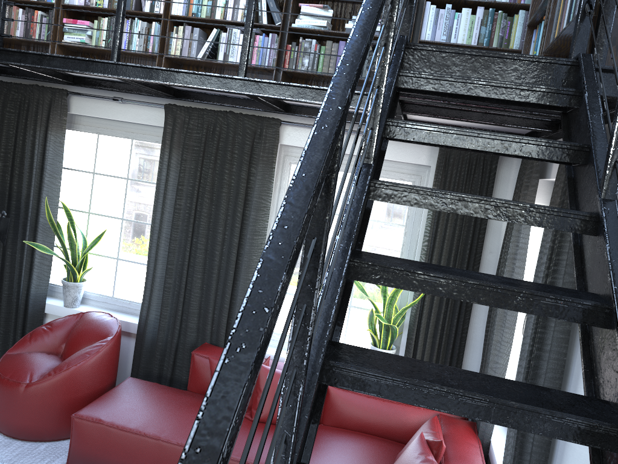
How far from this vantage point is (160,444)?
10.4ft

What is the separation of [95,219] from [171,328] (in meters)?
1.18

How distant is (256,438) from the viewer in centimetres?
330

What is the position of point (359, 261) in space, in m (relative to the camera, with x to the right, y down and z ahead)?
(0.11, 0.11, 1.18)

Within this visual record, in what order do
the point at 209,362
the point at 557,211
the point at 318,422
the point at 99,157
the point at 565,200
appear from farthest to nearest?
the point at 99,157, the point at 209,362, the point at 565,200, the point at 557,211, the point at 318,422

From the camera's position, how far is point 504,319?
10.5 ft

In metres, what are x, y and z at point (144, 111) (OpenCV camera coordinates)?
(-1.31, -0.79, 4.27)

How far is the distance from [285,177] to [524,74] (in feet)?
8.62

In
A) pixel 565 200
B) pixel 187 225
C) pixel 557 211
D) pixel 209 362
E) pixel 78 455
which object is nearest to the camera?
pixel 557 211

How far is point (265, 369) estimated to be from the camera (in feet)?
11.7

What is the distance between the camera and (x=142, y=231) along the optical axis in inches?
177

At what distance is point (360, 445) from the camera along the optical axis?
335cm

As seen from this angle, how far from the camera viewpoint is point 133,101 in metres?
4.20

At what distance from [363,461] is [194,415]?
111cm

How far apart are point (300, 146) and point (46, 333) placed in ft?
7.81

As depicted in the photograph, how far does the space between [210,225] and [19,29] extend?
2.14m

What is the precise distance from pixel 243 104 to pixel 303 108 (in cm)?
47

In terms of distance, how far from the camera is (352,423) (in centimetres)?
359

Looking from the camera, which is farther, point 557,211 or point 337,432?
point 337,432

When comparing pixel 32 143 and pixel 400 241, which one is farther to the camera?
pixel 32 143

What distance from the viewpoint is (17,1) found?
13.7ft

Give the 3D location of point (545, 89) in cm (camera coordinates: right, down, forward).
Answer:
(71, -36, 159)

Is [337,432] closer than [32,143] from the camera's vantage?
Yes
